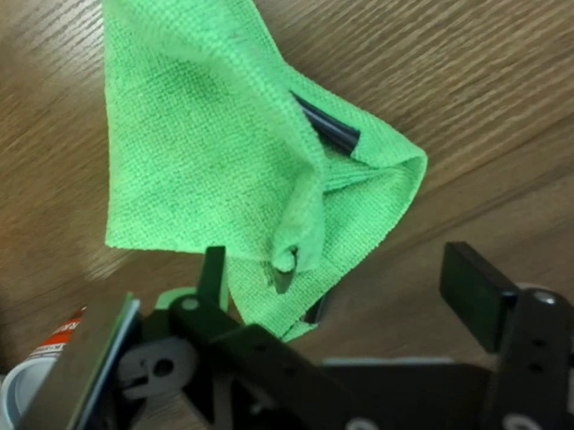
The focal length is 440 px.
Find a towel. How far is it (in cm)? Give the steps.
Pixel: (192, 144)
Endpoints: (104, 62), (357, 265)
Apparent size = sqrt((357 - 104)^2 + (265 - 62)^2) = 324 px
Real size ≈ 15.5 cm
Distance from the camera = focal length * real size / apparent size = 440 * 15.5 / 324 = 21.0 cm
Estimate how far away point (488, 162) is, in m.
0.21
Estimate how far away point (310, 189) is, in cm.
19.8
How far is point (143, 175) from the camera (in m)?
0.22
